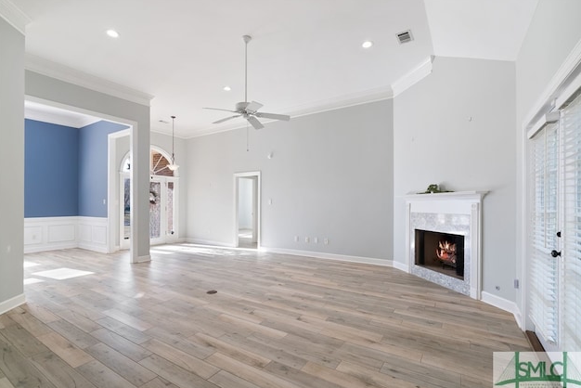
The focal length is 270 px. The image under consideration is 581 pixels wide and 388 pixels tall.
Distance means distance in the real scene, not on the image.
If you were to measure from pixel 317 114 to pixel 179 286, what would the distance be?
177 inches

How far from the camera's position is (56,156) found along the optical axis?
7028mm

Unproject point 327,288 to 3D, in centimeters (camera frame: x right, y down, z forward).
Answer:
(54, 137, 393)

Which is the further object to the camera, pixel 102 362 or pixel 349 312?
pixel 349 312

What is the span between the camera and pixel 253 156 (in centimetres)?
726

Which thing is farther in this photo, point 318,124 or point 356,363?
point 318,124

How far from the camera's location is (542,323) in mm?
2149

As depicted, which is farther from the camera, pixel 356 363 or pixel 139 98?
pixel 139 98

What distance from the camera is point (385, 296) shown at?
3.56 metres

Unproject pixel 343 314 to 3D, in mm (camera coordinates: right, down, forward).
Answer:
(594, 1336, 3003)

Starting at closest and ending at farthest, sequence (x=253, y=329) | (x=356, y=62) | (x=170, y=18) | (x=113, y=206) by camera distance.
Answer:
(x=253, y=329), (x=170, y=18), (x=356, y=62), (x=113, y=206)

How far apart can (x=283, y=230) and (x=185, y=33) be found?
14.8ft

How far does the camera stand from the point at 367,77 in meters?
4.78

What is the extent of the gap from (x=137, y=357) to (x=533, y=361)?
313 cm

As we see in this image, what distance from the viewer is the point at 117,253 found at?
21.7 ft

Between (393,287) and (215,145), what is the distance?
246 inches

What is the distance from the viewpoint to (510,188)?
315cm

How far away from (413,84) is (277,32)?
2.58 m

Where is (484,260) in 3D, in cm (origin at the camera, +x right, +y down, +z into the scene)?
(249, 85, 346)

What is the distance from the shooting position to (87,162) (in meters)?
7.26

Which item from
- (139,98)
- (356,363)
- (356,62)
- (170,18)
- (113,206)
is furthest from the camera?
(113,206)

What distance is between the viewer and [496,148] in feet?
10.9

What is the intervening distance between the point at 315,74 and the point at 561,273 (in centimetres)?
411
